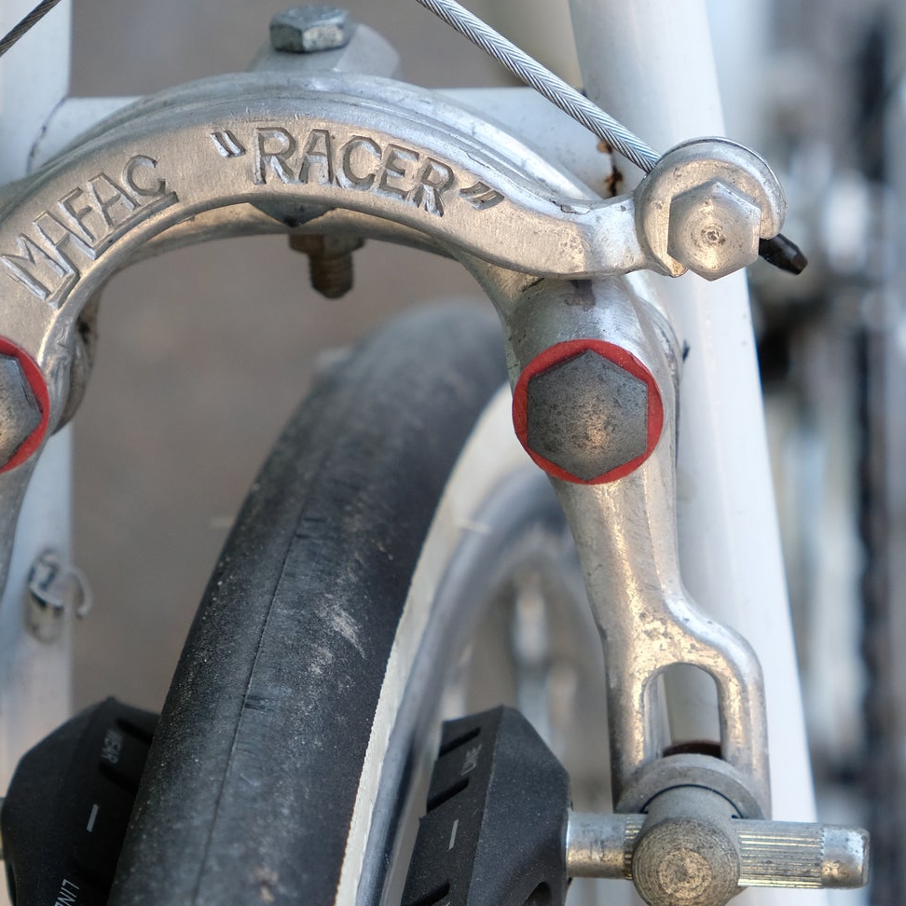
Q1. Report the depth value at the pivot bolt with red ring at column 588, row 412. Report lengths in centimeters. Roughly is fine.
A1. About 31 cm.

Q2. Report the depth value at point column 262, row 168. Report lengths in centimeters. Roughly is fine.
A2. About 32 cm.

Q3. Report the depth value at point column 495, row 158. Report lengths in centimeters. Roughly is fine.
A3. About 31 cm.

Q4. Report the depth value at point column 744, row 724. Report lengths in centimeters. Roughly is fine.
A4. About 33 cm.

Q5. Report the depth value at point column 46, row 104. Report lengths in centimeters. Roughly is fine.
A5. About 36 cm.

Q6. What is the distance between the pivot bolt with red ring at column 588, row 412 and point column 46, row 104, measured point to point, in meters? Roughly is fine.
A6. Estimated: 0.09 m.

